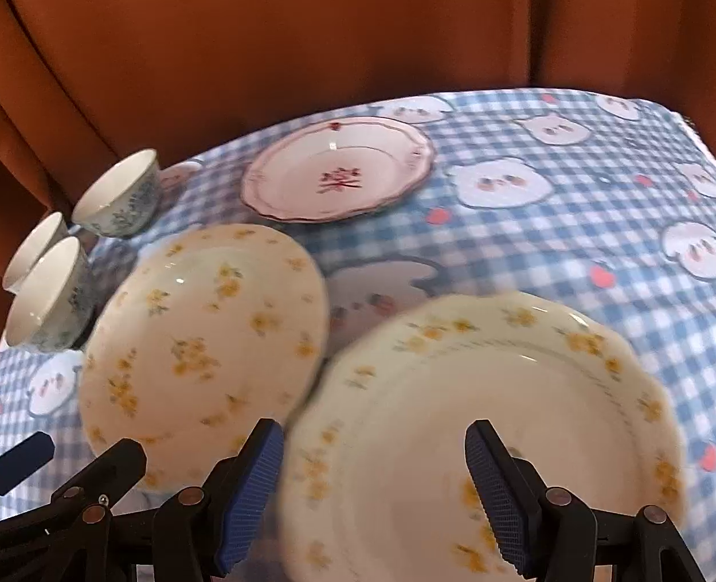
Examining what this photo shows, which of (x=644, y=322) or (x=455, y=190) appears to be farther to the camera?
(x=455, y=190)

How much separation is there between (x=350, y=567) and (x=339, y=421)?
0.075 metres

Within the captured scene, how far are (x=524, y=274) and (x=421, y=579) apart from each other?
0.206 metres

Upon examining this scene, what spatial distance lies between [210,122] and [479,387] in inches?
18.27

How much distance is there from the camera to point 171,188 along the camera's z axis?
409mm

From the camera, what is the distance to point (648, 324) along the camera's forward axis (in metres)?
0.192

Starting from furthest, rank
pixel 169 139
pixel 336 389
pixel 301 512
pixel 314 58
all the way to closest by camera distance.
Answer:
pixel 169 139, pixel 314 58, pixel 336 389, pixel 301 512

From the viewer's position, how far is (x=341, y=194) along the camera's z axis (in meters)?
0.312

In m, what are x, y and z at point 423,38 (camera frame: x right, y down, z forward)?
(0.079, -0.330, 0.365)

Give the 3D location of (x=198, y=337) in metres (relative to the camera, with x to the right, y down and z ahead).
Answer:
(-0.119, 0.032, 0.241)

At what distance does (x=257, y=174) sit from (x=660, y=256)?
38.1 cm

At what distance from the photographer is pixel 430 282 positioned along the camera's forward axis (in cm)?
24.1

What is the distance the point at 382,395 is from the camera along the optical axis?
18.1 cm

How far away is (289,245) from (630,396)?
0.776 ft

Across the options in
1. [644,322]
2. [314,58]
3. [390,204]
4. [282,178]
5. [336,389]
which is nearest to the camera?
[336,389]

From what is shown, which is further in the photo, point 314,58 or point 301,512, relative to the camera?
point 314,58

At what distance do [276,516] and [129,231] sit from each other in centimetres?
34.3

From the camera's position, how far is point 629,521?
0.053 metres

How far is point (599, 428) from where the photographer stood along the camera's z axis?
0.150 metres

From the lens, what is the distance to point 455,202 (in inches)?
11.54

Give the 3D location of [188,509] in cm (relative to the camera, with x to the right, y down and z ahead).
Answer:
(-4.0, 4.8, 6.3)

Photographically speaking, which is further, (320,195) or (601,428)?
(320,195)

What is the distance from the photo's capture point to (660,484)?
11.2 cm
